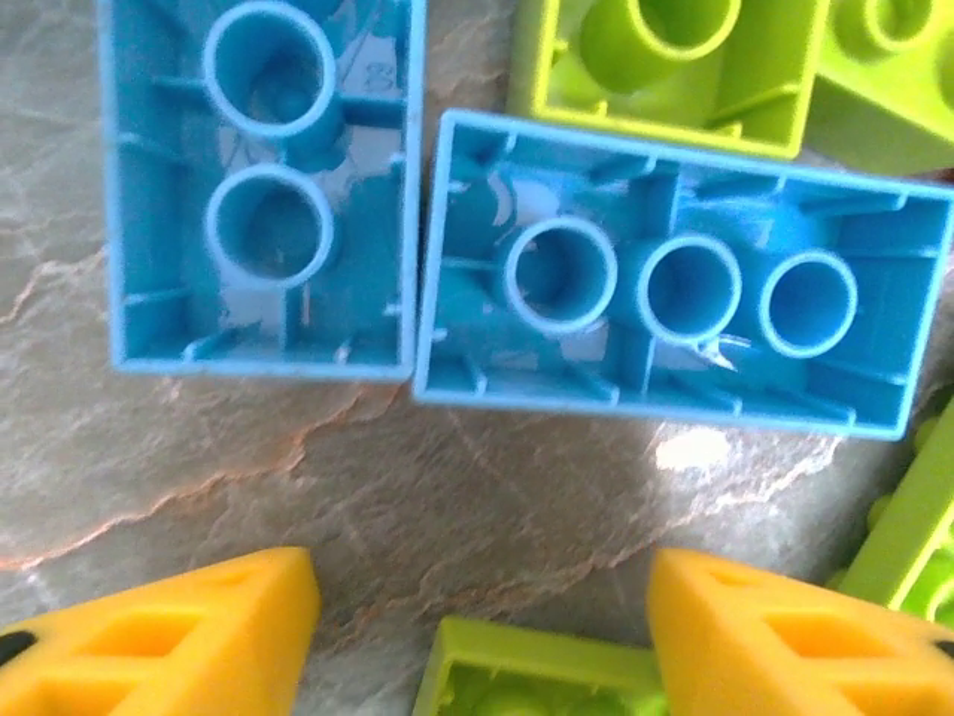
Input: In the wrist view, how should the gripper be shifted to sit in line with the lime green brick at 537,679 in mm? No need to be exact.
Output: right by 9 mm / down by 12 mm
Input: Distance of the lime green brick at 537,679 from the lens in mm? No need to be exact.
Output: 90 mm
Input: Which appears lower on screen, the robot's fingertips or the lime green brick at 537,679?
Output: the lime green brick at 537,679
